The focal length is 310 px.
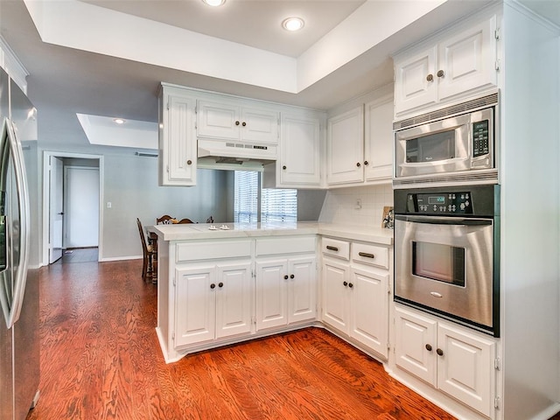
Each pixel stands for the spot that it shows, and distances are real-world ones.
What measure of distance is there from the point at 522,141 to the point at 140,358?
9.23 ft

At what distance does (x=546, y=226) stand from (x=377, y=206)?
4.47 ft

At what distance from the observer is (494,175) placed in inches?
59.2

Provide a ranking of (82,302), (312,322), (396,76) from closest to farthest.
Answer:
(396,76), (312,322), (82,302)

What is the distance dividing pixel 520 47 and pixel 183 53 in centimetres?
209

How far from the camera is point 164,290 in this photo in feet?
8.15

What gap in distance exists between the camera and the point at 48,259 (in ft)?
19.1

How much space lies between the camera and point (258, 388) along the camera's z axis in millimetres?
1947

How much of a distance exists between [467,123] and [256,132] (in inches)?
71.0

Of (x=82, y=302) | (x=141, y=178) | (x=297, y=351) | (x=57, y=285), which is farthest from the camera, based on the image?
(x=141, y=178)

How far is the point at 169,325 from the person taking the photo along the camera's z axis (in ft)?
7.43

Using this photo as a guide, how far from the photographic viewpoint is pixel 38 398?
5.92 feet

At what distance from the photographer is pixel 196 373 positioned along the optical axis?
2104 millimetres

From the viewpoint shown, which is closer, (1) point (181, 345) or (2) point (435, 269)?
(2) point (435, 269)

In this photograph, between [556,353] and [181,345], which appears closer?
[556,353]

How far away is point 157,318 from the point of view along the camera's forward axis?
2.84 metres

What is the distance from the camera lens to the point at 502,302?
148cm

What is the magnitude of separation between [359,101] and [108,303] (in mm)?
3536

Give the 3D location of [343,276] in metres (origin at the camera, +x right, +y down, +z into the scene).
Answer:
(0.52, 0.55, 2.53)

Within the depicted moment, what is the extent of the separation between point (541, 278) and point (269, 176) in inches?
90.9

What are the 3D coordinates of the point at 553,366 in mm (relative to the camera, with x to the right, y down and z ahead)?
(1550, 885, 1741)

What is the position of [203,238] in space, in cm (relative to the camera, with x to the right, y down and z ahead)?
(-58, 22, 232)

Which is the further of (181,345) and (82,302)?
(82,302)
